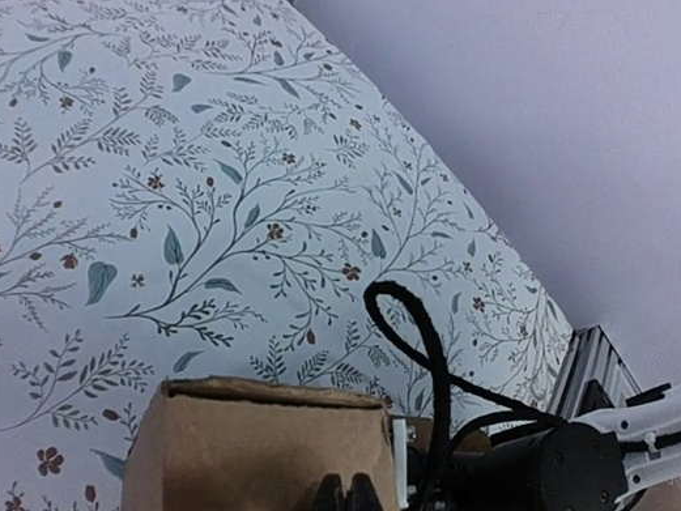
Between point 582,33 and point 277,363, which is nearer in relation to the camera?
point 277,363

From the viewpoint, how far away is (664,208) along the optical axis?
0.477 m

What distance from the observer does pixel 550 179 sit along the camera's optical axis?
1.835ft

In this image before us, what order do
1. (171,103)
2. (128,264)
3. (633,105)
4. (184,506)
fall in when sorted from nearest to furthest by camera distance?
(184,506), (128,264), (171,103), (633,105)

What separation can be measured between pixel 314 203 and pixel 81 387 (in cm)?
25.6

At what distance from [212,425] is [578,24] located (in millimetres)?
585

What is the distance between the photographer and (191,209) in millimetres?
334

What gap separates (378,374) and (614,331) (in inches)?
17.88

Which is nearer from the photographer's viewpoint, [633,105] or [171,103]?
[171,103]

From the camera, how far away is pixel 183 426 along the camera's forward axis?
9.1cm

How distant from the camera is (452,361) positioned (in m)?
0.400

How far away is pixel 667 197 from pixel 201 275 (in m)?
0.555

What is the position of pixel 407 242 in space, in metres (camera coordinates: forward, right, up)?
(0.450, 0.068, 0.013)

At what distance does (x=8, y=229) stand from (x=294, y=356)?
0.225 m

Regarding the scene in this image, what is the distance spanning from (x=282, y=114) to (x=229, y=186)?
0.128m

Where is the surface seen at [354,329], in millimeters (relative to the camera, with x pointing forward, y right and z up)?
(361, 12, -61)

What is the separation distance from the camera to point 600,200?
52.8cm

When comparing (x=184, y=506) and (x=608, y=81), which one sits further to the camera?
(x=608, y=81)

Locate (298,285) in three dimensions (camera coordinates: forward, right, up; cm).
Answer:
(35.3, -3.3, -2.4)

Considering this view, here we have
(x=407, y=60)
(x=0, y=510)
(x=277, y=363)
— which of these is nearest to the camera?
(x=0, y=510)

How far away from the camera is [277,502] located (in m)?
0.092

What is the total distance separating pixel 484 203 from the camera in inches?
24.88

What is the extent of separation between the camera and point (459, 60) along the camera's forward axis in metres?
0.567
